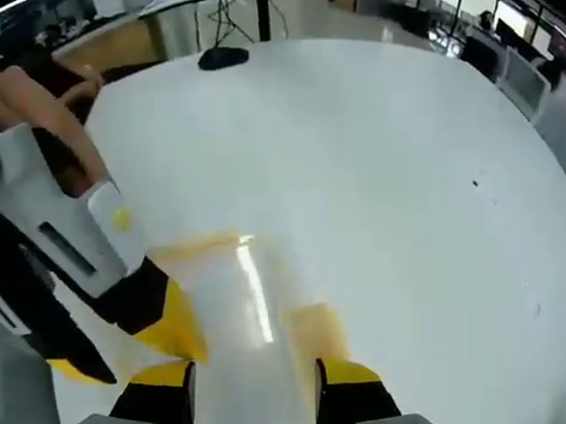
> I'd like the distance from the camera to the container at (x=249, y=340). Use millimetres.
About 187 millimetres
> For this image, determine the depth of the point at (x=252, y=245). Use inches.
About 9.2 inches
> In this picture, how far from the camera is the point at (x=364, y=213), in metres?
About 0.256 metres
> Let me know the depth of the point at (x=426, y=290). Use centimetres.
About 21.4 centimetres
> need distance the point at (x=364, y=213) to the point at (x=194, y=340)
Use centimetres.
About 21.1 centimetres
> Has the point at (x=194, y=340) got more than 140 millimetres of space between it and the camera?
No
